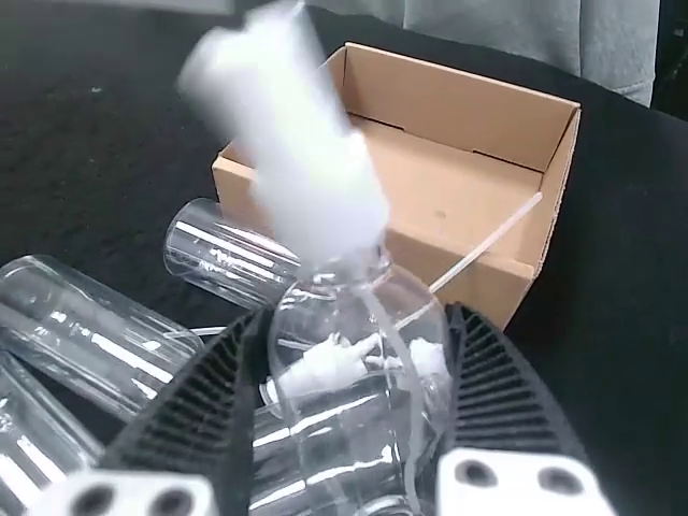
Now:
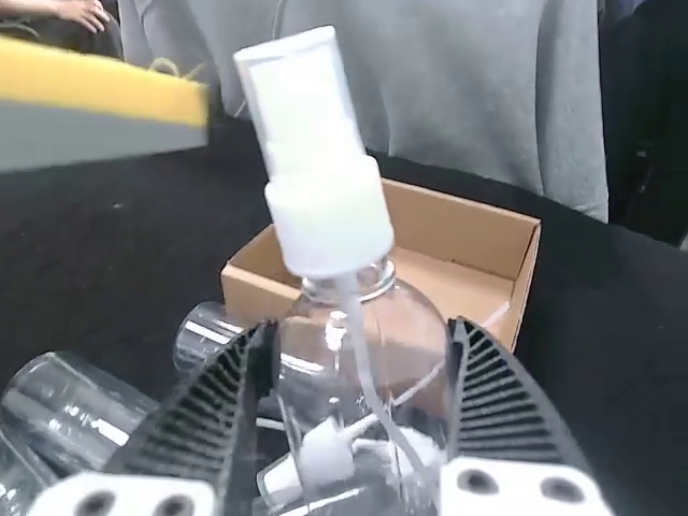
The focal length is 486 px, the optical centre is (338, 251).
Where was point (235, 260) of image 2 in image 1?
[227, 153]
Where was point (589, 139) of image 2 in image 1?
[641, 6]
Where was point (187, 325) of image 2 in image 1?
[178, 224]
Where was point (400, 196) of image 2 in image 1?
[416, 74]
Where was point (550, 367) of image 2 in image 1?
[581, 269]
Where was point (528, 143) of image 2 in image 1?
[569, 11]
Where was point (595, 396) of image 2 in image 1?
[628, 301]
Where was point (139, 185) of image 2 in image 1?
[119, 66]
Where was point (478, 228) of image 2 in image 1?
[508, 113]
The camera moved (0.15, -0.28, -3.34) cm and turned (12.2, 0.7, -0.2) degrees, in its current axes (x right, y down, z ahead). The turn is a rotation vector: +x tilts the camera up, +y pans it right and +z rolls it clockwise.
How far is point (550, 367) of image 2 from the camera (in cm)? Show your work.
In image 1: (581, 269)
Lens distortion: small
With the camera's turn undone = (581, 269) rotated by (-12.2, -0.7, 0.2) degrees = (581, 376)
Disparity in x = 581 − 550 = 31 px
Pixels from centre = 581 − 338 = 243 px
Depth = (focal length × move right − pixels from centre × move ahead) / disparity = (486 × 0.15 − 243 × (-3.34)) / 31 = (72.9 − (-811.62)) / 31 = 884.52 / 31 = 28.5 cm
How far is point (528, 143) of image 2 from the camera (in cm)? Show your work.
In image 1: (569, 11)
Lens distortion: small
With the camera's turn undone = (569, 11) rotated by (-12.2, -0.7, 0.2) degrees = (545, 131)
Disparity in x = 545 − 528 = 17 px
Pixels from centre = 545 − 338 = 207 px
Depth = (focal length × move right − pixels from centre × move ahead) / disparity = (486 × 0.15 − 207 × (-3.34)) / 17 = (72.9 − (-691.38)) / 17 = 764.28 / 17 = 45.0 cm
